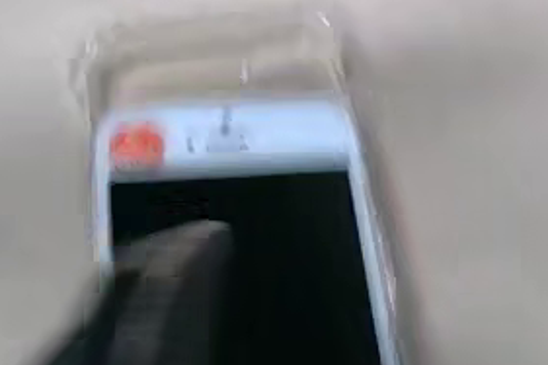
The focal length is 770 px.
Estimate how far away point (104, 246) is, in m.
0.159
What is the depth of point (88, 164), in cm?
16.9
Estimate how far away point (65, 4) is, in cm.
18.1
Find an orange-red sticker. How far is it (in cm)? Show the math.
Position in the image: (135, 145)
Edge pixels: (110, 144), (164, 144)
Size in the image = 164 - 110 = 54 px
Actual size ≈ 1.2 cm
Distance from the camera = focal length × actual size / size in the image = 770 × 1.2 / 54 = 17.1 cm
